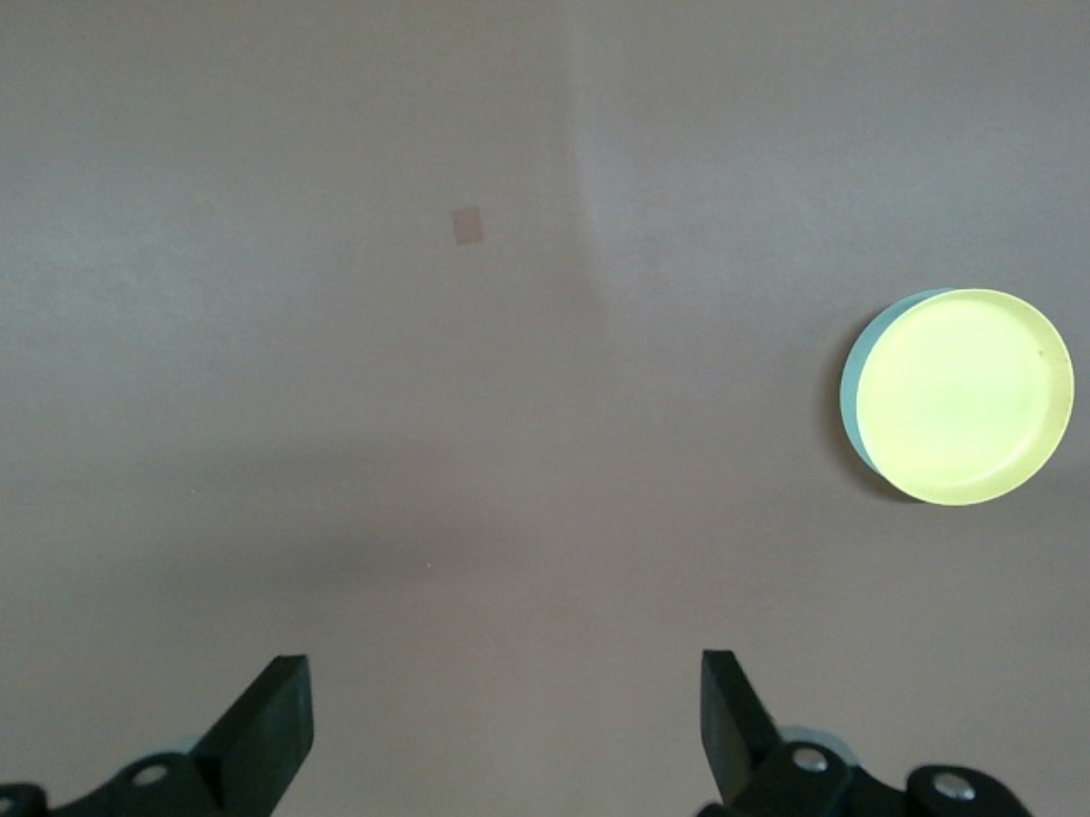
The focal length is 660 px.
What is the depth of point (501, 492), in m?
0.595
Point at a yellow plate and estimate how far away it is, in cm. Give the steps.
Pixel: (966, 382)
Opposite edges: (885, 475), (1044, 316)
Size in pixels = √((1044 − 885)² + (475 − 316)²) = 225 px
Actual size ≈ 18.2 cm
Depth = focal length × actual size ÷ size in pixels = 660 × 18.2 ÷ 225 = 53.4 cm
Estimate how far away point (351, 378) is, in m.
0.579
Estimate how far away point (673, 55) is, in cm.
54.5
